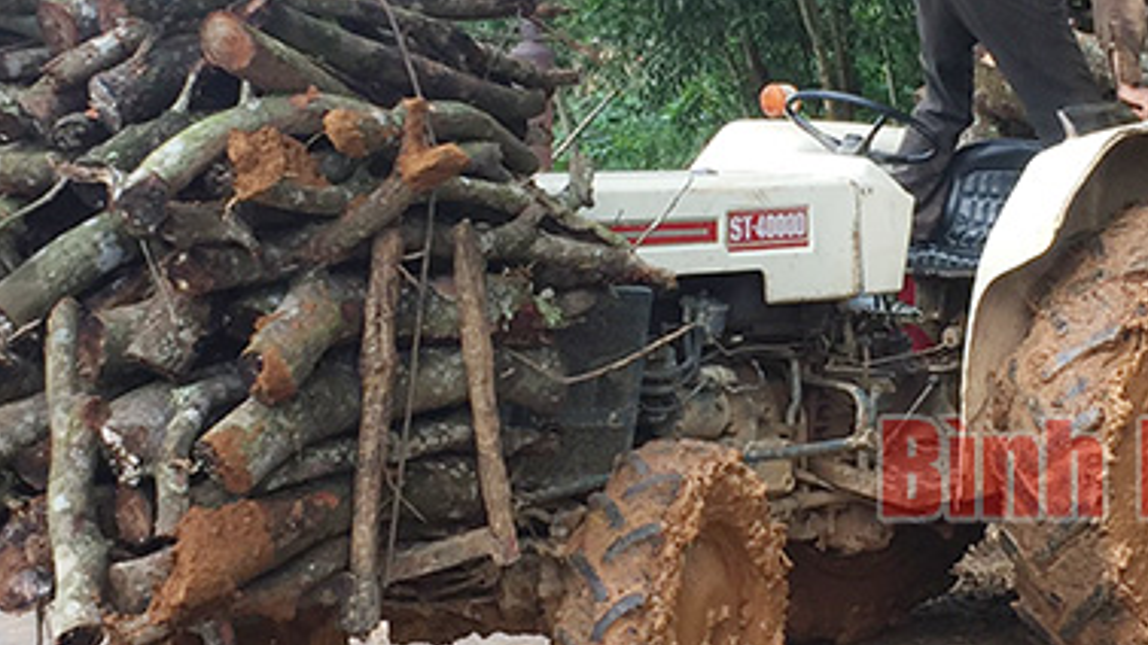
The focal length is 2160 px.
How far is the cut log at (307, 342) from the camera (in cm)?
479.3
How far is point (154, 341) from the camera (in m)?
4.676
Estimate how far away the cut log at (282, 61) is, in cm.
479.3
